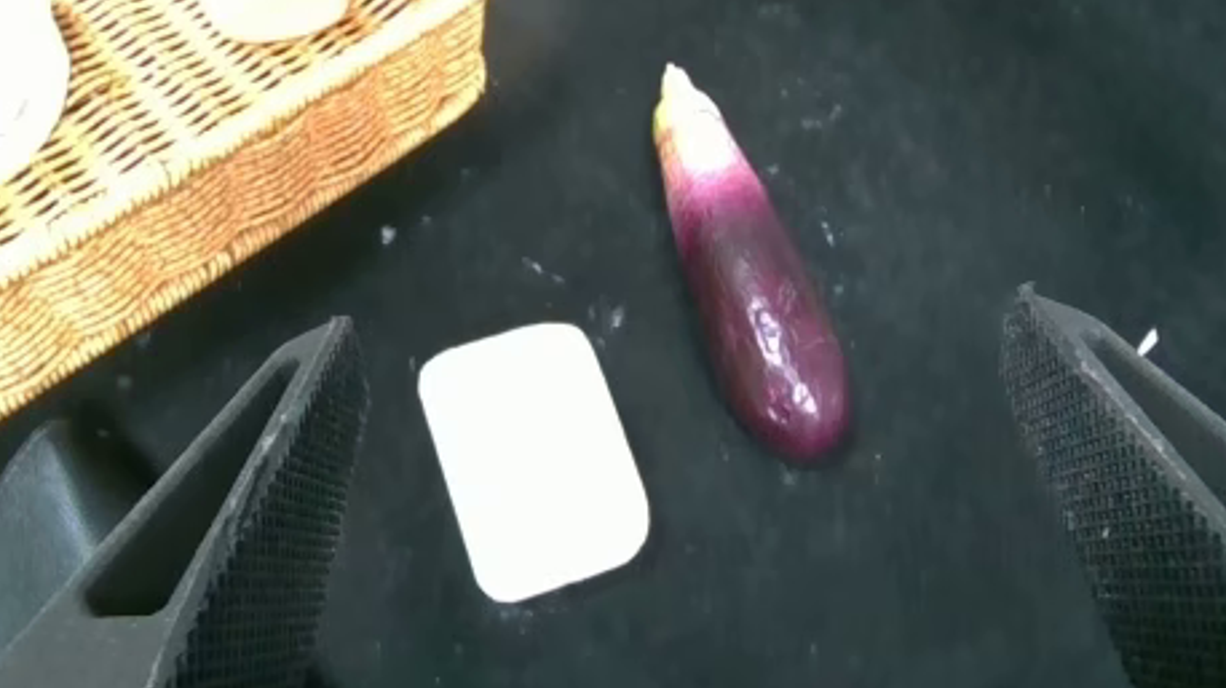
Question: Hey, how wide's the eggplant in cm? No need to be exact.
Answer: 4

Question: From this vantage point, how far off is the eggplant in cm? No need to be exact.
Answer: 30

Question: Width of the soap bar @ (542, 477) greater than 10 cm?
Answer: Nope.

